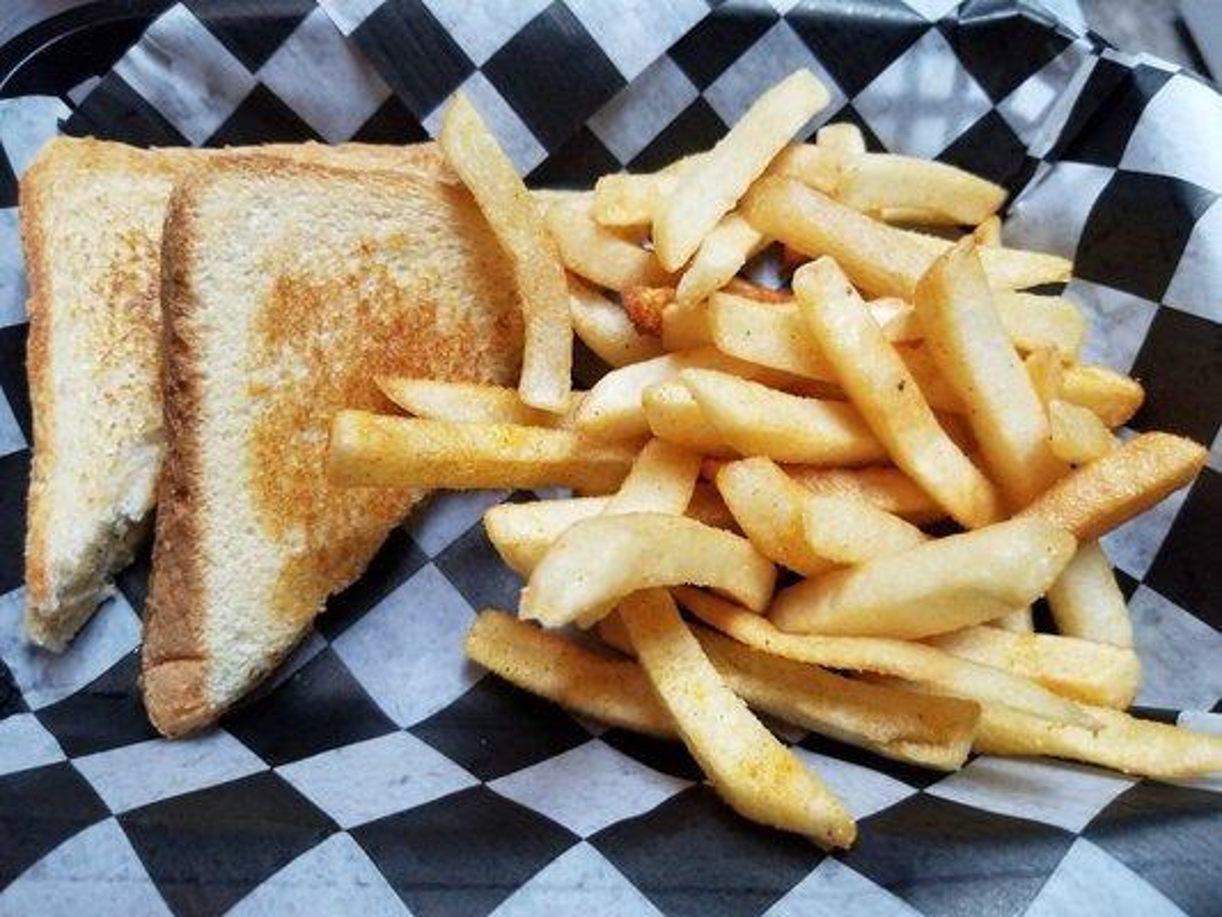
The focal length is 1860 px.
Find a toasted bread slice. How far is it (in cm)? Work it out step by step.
Position in the image: (280, 388)
Endpoints: (170, 732), (377, 177)
Size in pixels = √((377 − 170)² + (732 − 177)²) = 592 px
Physical size ≈ 11.5 cm
Depth = focal length × physical size ÷ size in pixels = 1860 × 11.5 ÷ 592 = 36.1 cm
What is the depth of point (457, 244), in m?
0.381
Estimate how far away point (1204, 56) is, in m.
0.468
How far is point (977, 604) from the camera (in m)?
0.303
